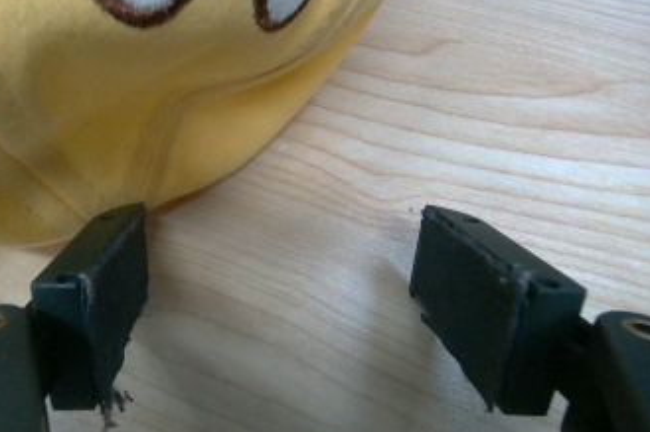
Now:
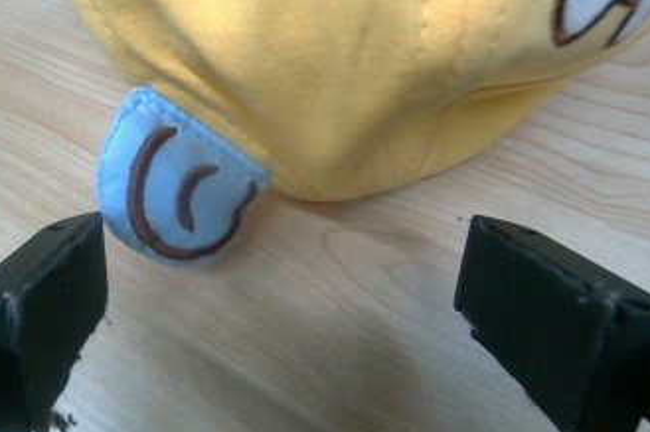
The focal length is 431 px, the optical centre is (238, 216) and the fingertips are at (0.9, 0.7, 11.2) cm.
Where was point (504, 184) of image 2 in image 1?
[276, 197]
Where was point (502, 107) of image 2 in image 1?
[255, 107]
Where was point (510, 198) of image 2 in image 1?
[282, 213]
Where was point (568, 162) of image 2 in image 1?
[346, 165]
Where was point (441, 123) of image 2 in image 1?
[165, 134]
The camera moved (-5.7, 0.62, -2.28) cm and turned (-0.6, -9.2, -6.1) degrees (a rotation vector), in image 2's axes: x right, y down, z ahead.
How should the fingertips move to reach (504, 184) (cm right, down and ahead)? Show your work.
Same point in image 1: (276, 197)
Lens distortion: small
With the camera's turn undone = (276, 197) rotated by (0.6, 9.2, 6.1) degrees = (349, 200)
Parallax in x = 349 - 504 = -155 px
Pixels from centre = 349 - 238 = 111 px
Depth = (focal length * move right - pixels from centre * move ahead) / parallax = (431 * (-5.7) - 111 * (-2.28)) / (-155) = (-2456.7 - (-253.08)) / (-155) = -2203.62 / (-155) = 14.2 cm
Right of the camera = (x - centre x) * depth / focal length = (504 - 238) * 14.2 / 431 = 8.8 cm
Down from the camera = (y - centre y) * depth / focal length = (184 - 216) * 14.2 / 431 = -1.1 cm
From the fingertips = (right, down, depth) - fingertips = (8.8, -1.1, 14.2) - (0.9, 0.7, 11.2) = (7.9, -1.8, 3.0) cm
Between the fingers? no
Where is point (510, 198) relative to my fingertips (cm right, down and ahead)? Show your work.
Same point in image 1: (282, 213)
Lens distortion: small
With the camera's turn undone = (282, 213) rotated by (0.6, 9.2, 6.1) degrees = (354, 217)
Parallax in x = 354 - 510 = -156 px
Pixels from centre = 354 - 238 = 116 px
Depth = (focal length * move right - pixels from centre * move ahead) / parallax = (431 * (-5.7) - 116 * (-2.28)) / (-156) = (-2456.7 - (-264.48)) / (-156) = -2192.22 / (-156) = 14.1 cm
Right of the camera = (x - centre x) * depth / focal length = (510 - 238) * 14.1 / 431 = 8.9 cm
Down from the camera = (y - centre y) * depth / focal length = (198 - 216) * 14.1 / 431 = -0.6 cm
From the fingertips = (right, down, depth) - fingertips = (8.9, -0.6, 14.1) - (0.9, 0.7, 11.2) = (8.0, -1.3, 2.9) cm
Between the fingers? no
